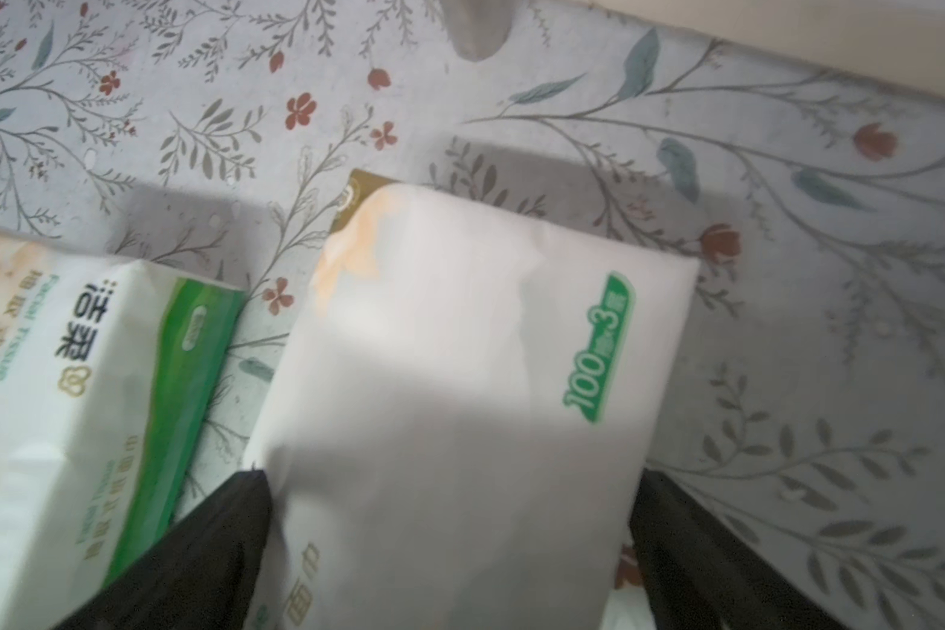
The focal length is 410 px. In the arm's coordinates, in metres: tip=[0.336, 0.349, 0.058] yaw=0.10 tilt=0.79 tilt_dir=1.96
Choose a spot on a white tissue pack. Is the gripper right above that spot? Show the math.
White tissue pack: at (422, 368)
Spot straight below the gripper: (484, 467)
Gap right in the image ≈ -0.001 m
Gap up in the image ≈ 0.027 m
Image right, in the arm's axes = (cos(yaw), sin(yaw)) = (cos(0.10), sin(0.10)) = (0.995, 0.100)
Image up, in the arm's axes = (-sin(yaw), cos(yaw)) = (-0.100, 0.995)
Move = gap right * image right + gap up * image up = -0.001 * (0.995, 0.100) + 0.027 * (-0.100, 0.995) = (-0.004, 0.027) m
Goal = tip + move = (0.336, 0.349) + (-0.004, 0.027) = (0.332, 0.376) m
Distance to move = sqrt((-0.004)^2 + 0.027^2) = 0.027 m
Lined up (within 0.02 m)? 0.027 >= 0.02, so no
